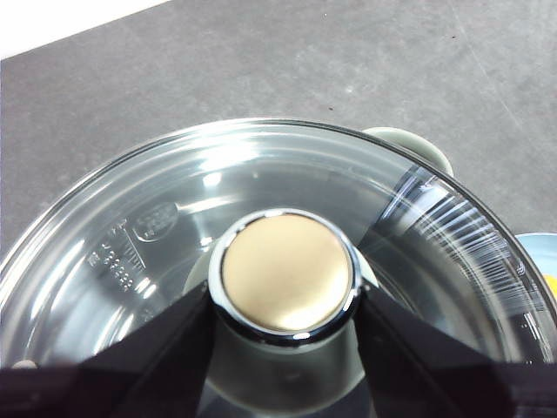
what depth is the knob @ (x=285, y=273) at
Roughly is fine.
Around 11 cm.
what depth is the spot at (x=70, y=97) at
Roughly is fine.
Around 43 cm.
what depth is the spot at (x=510, y=252) at
Roughly is fine.
Around 19 cm.
what depth is the spot at (x=396, y=112) at
Roughly is fine.
Around 44 cm.
what depth is the spot at (x=14, y=144) at
Roughly is fine.
Around 39 cm.
what depth is the spot at (x=110, y=313) at
Roughly is fine.
Around 19 cm.
